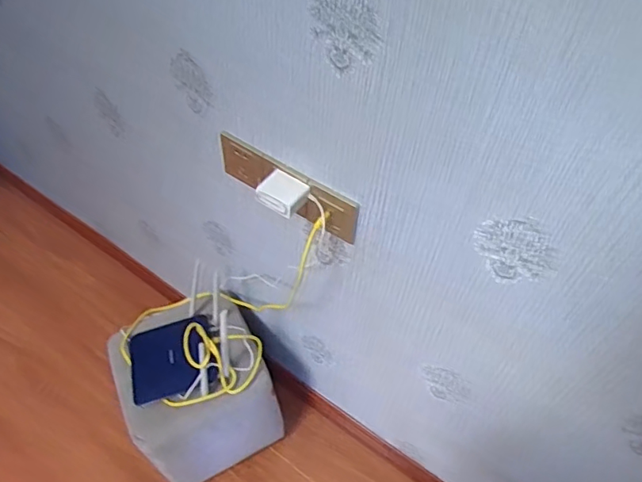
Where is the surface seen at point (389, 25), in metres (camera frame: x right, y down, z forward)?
(0.072, -0.225, 0.551)

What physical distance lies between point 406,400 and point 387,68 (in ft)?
2.520

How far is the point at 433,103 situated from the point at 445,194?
121 millimetres

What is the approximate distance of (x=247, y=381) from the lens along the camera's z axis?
1074 millimetres

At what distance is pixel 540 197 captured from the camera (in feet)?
1.851

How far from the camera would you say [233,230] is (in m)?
1.111

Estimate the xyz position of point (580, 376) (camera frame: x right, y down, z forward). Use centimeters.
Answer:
(35.7, 18.6, 72.4)

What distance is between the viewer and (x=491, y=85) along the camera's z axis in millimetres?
521

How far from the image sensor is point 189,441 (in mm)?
1098

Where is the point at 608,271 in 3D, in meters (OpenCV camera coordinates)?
(0.313, 0.033, 0.574)

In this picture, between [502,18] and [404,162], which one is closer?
[502,18]

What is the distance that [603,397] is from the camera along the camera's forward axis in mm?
729

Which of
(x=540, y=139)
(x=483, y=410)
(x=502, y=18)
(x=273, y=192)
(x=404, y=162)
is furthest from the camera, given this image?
(x=483, y=410)

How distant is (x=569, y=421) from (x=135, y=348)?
824mm

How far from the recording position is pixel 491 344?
0.793 metres

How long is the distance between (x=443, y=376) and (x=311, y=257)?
314 mm

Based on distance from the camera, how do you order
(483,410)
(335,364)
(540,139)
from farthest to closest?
(335,364) → (483,410) → (540,139)

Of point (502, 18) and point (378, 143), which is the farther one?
point (378, 143)

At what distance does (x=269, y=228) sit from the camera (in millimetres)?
1093

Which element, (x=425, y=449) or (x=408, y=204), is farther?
(x=425, y=449)

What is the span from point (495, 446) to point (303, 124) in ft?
2.365

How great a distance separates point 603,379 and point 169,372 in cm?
80.2

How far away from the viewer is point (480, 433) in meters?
1.008
